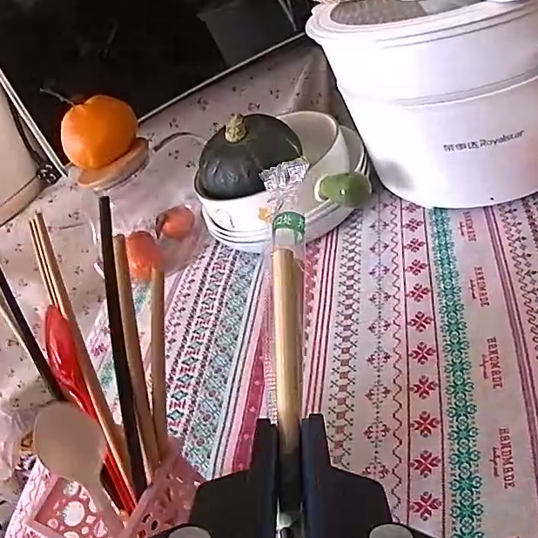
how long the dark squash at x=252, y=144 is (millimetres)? Somewhere around 103 mm.
